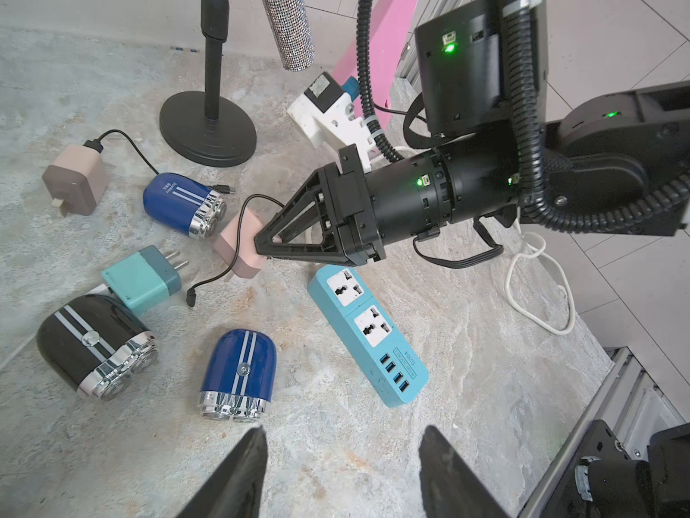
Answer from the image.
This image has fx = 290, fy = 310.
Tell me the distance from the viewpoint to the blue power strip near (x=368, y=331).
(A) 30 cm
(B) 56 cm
A
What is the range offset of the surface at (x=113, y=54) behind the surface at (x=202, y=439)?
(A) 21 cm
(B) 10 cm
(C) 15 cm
C
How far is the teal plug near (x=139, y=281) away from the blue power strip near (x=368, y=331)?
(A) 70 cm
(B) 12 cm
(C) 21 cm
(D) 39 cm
C
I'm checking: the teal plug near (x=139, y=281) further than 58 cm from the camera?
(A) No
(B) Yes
A
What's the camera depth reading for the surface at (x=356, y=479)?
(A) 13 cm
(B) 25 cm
B
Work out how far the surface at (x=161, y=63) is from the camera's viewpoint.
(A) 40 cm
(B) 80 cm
A
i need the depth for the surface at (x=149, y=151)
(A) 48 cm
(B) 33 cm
B
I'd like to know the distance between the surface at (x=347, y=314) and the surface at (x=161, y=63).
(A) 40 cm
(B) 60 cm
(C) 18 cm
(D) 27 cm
A
